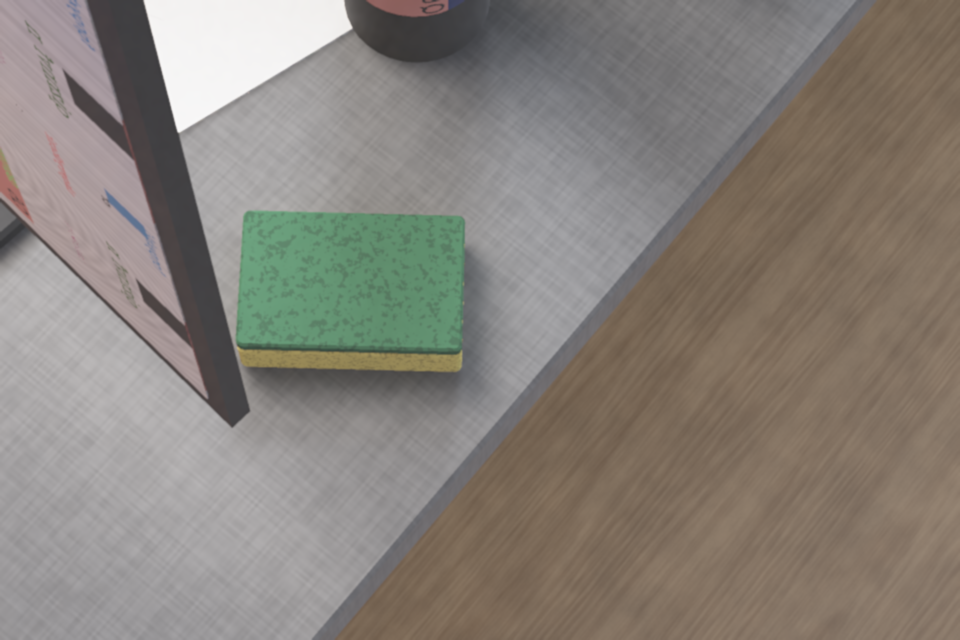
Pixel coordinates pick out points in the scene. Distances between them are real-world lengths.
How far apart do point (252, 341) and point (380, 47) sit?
0.464 feet

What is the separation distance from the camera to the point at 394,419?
34.57 inches

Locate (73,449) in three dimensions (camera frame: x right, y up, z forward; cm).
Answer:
(-15.5, -4.9, 87.2)

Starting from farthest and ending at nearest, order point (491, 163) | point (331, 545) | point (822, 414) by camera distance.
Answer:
1. point (822, 414)
2. point (491, 163)
3. point (331, 545)

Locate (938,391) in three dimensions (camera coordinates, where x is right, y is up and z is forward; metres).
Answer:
(0.310, -0.048, 1.549)

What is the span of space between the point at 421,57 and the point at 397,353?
133 millimetres

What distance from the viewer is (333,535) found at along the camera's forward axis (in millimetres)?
862

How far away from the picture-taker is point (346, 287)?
0.87 meters

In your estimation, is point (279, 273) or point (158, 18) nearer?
point (279, 273)

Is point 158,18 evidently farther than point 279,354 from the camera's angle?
Yes

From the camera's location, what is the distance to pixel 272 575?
33.72 inches

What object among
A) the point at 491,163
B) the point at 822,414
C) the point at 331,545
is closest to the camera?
the point at 331,545

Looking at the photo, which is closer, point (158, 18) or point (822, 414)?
point (158, 18)

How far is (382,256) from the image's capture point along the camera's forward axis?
0.87m

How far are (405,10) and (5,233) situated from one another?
0.18 metres

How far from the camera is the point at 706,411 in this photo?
1.54 m

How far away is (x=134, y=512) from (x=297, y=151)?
6.29 inches

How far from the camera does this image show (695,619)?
1492 mm

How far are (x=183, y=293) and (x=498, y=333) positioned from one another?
0.934ft

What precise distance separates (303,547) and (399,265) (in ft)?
0.37

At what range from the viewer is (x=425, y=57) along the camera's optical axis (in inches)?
36.42

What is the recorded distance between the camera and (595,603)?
1.50 meters

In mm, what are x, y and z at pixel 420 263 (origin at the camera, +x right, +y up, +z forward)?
(-23, 21, 872)
